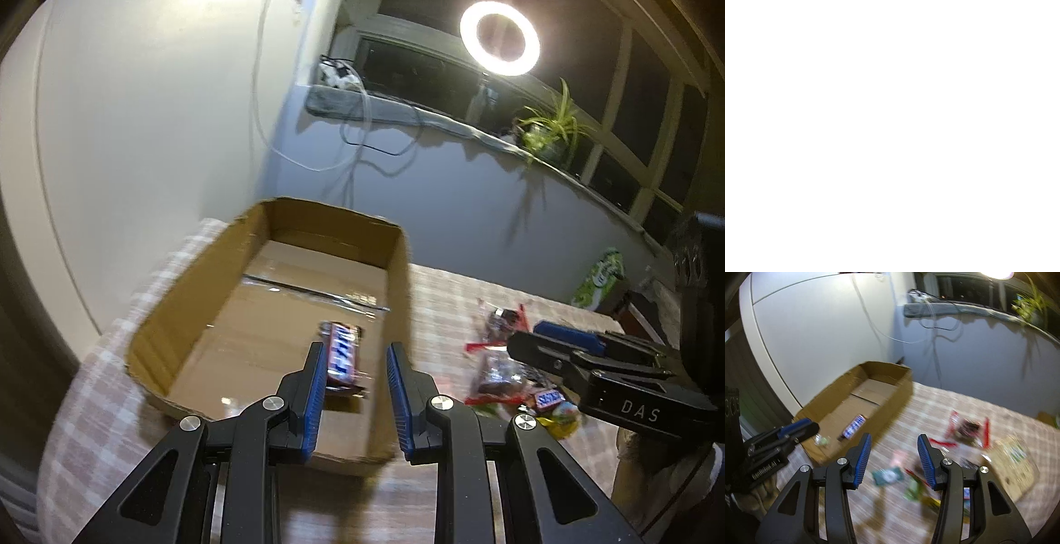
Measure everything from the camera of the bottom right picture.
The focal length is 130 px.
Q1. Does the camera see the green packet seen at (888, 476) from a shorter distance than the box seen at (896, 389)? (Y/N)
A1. Y

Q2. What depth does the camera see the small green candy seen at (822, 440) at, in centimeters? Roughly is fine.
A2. 23 cm

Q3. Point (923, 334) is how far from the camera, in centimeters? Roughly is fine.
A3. 60 cm

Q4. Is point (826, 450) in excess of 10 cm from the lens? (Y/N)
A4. Y

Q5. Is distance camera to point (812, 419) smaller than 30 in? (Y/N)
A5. Y

